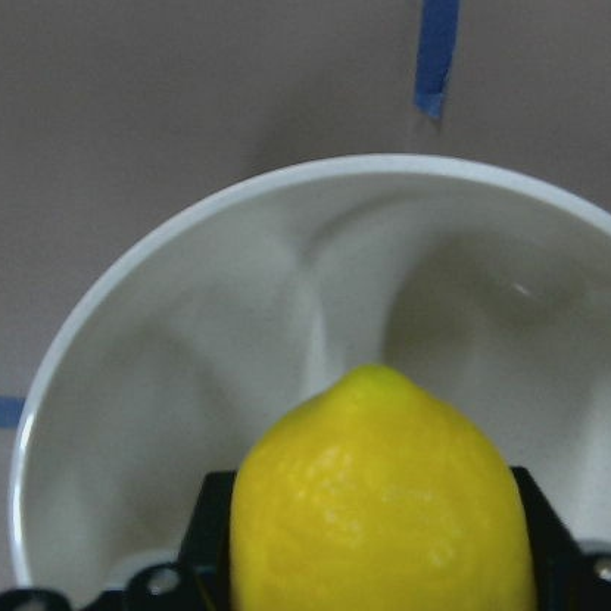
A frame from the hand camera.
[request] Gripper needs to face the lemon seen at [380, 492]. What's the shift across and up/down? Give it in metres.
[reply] right: 0.000 metres, up: 0.021 metres
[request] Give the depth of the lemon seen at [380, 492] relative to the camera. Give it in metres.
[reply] 0.119 metres
